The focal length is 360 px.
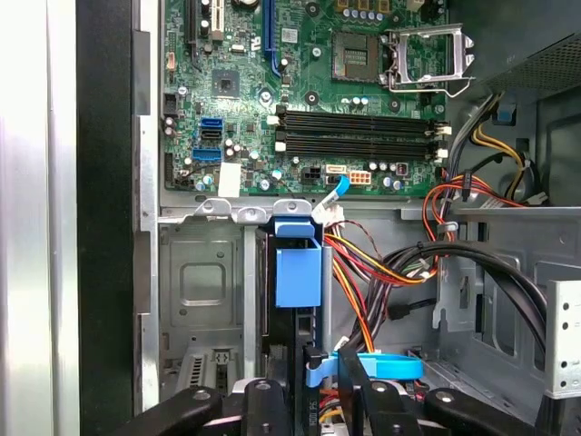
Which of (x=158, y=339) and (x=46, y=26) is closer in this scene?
(x=158, y=339)

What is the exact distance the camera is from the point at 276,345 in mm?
162

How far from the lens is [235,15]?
0.288 m

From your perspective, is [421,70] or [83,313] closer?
[83,313]

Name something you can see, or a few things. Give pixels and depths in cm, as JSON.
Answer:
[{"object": "disk", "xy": [283, 341], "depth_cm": 16.3}]

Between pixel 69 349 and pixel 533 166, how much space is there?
17.71 inches

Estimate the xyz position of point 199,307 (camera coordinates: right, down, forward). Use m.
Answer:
(-0.077, 0.071, 0.302)

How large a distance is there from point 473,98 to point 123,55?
310 millimetres

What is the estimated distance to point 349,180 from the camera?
0.271 m

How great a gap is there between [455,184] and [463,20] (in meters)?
0.146

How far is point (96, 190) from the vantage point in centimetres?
12.9

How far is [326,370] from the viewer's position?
6.13 inches

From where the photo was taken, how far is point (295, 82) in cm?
29.8

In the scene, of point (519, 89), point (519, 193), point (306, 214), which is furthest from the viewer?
point (519, 193)

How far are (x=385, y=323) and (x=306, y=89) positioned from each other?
0.728ft

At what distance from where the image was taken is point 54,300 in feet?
0.939

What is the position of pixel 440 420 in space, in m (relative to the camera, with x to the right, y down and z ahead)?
(0.042, 0.055, 0.100)

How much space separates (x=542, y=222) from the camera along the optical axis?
223mm
